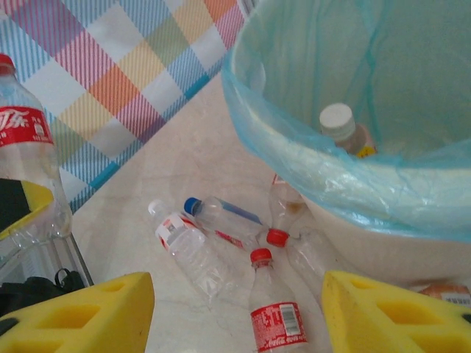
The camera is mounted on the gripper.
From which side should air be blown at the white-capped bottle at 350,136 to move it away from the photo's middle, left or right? left
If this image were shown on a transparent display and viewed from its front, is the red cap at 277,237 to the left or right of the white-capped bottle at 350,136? left
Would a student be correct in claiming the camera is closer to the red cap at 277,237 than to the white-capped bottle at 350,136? no
